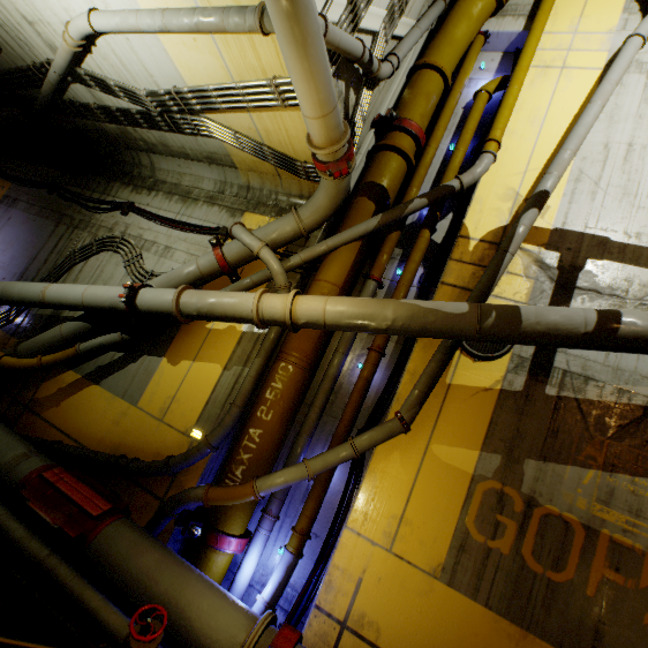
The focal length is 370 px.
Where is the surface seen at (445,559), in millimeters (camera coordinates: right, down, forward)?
(1561, 3046, 4821)

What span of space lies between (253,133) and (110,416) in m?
5.85

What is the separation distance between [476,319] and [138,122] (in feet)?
25.0

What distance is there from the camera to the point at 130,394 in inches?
270

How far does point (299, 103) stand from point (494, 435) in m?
5.18

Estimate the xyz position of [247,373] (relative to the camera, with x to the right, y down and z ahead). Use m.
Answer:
(-1.31, 0.83, 6.20)

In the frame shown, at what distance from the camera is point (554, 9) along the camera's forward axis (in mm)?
7815

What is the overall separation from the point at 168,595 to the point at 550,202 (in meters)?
7.90

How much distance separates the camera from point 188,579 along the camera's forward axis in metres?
4.44

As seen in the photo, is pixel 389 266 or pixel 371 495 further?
pixel 389 266

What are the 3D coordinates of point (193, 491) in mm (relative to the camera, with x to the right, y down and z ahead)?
(-1890, 2412, 5227)

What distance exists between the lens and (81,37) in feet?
18.6

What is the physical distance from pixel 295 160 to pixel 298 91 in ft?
6.81

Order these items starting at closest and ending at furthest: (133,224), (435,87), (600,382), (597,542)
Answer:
(597,542) < (600,382) < (435,87) < (133,224)

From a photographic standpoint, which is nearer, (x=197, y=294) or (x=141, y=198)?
(x=197, y=294)

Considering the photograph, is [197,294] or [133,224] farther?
[133,224]

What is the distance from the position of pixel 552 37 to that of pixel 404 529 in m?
9.52

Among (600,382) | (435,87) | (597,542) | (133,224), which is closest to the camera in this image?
(597,542)

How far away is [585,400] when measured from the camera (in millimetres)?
5120

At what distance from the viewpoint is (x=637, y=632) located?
13.8 ft

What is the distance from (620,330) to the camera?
166 inches

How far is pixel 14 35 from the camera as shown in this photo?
6.72 m

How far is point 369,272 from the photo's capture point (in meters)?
6.71
